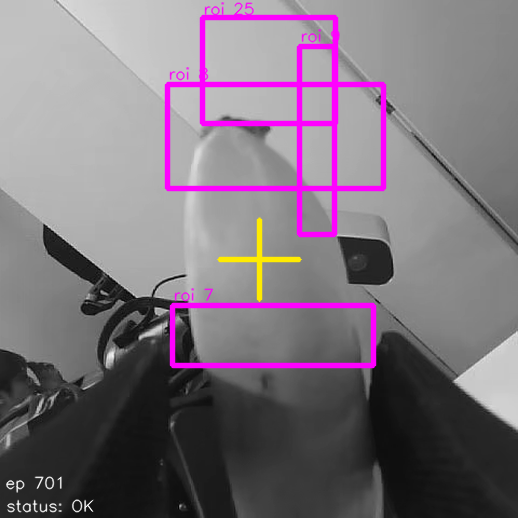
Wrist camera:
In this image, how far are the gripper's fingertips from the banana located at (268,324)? about 2.3 cm
